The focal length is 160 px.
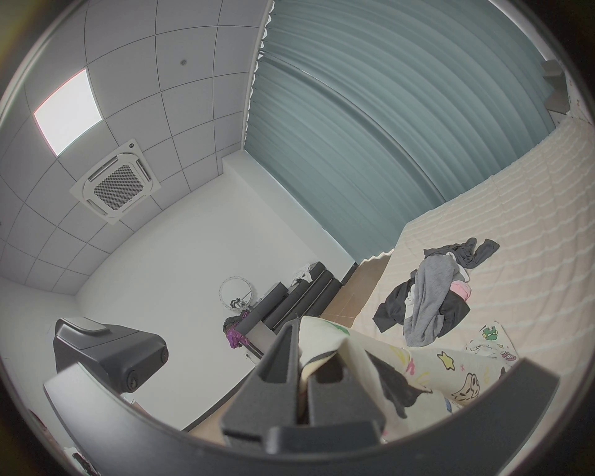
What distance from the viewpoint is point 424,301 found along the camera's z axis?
18.25 inches

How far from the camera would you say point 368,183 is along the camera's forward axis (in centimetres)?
157.0

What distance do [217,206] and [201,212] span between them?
280 millimetres

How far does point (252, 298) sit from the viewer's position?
225.7 cm

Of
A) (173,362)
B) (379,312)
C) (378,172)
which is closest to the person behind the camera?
(379,312)

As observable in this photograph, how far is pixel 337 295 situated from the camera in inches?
89.14

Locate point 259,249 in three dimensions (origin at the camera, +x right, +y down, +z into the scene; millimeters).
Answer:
(-601, 186, 2511)

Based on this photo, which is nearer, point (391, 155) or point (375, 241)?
point (391, 155)

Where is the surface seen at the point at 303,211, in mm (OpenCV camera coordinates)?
(101, -427, 2576)

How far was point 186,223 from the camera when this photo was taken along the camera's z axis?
2294 mm

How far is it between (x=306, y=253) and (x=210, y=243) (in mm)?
1518

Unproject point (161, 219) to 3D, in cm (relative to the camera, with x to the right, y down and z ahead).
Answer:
(-226.4, -31.2, 217.4)

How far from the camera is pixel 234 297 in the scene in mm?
2176

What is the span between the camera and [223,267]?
227.0 cm

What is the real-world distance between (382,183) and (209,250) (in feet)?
8.149

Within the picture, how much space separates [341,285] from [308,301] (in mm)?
588

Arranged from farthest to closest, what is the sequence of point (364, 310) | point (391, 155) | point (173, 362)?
point (173, 362) > point (391, 155) > point (364, 310)

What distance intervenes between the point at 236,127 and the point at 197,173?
982 mm

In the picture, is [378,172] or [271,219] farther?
[271,219]

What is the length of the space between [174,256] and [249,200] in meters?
1.545

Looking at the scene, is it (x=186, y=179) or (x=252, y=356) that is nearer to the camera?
(x=252, y=356)

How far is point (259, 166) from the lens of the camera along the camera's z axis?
2.626 m

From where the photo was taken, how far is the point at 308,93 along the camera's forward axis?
4.242 feet
